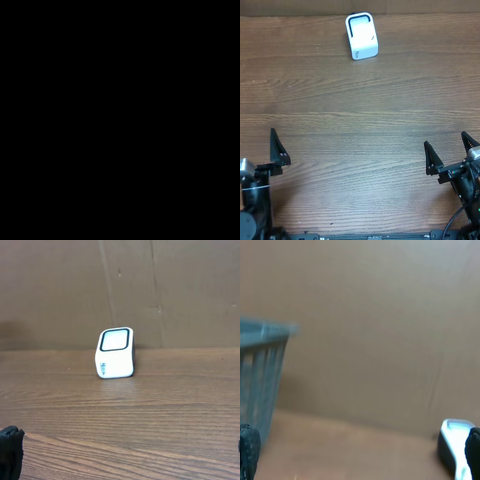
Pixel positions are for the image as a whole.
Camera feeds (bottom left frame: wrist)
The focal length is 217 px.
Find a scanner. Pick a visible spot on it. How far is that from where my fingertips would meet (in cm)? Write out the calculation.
Where the fingertips would meet: at (136, 438), depth ≈ 9.5 cm
Scanner: at (114, 354), depth ≈ 50.8 cm
Ahead = object depth - fingertip depth = 50.8 - 9.5 = 41.3 cm
Right of the fingertips ≈ -5.2 cm
Down from the fingertips ≈ -4.6 cm
Distance = √(ahead² + right² + down²) = √(41.3² + (-5.2)² + (-4.6)²) = 41.9 cm
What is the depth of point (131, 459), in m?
0.308
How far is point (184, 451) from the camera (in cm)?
30.7
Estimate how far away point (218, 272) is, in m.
0.521
